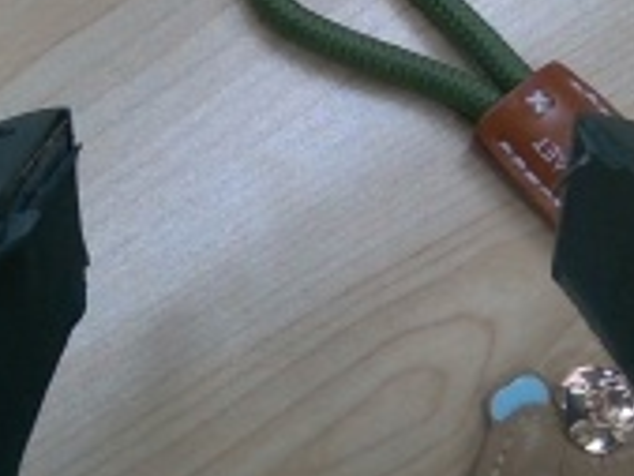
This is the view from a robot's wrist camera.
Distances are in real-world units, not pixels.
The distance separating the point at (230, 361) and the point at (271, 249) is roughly 0.02 metres.
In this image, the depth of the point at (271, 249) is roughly 0.16 metres.
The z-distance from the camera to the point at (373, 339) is 0.16 metres.
